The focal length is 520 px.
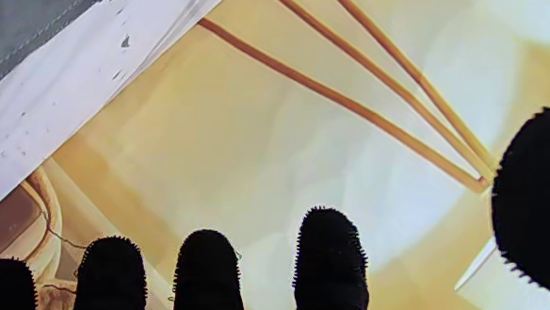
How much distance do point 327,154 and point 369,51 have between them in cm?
13.5

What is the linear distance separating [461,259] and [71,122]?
1.406ft

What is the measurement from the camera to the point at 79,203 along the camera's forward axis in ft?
1.655

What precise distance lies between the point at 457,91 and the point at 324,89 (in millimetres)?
152

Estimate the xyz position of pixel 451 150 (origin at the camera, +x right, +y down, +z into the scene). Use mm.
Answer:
(189, -3, 603)

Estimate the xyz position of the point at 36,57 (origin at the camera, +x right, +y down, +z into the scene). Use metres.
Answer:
(-0.159, -0.066, 0.328)

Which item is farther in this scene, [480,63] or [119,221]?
[480,63]

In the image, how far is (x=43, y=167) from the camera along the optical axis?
0.513 metres

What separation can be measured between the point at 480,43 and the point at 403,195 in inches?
8.37

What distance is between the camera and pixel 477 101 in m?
0.628

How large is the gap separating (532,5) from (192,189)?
47.1cm

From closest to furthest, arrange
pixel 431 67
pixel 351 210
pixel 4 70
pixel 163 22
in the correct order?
pixel 4 70, pixel 163 22, pixel 351 210, pixel 431 67

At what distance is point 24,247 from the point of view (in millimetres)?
482

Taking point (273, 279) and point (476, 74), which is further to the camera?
point (476, 74)

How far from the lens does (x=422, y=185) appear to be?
1.916 feet

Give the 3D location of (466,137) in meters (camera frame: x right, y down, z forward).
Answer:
(0.207, -0.018, 0.611)

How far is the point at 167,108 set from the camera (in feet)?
1.827

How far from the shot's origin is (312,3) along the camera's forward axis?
2.072ft

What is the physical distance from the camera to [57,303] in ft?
1.533

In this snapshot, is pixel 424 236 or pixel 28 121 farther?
pixel 424 236

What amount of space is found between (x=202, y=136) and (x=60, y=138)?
0.149 meters

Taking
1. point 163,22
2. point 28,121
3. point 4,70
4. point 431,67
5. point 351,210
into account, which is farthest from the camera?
point 431,67

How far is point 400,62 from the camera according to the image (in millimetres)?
623
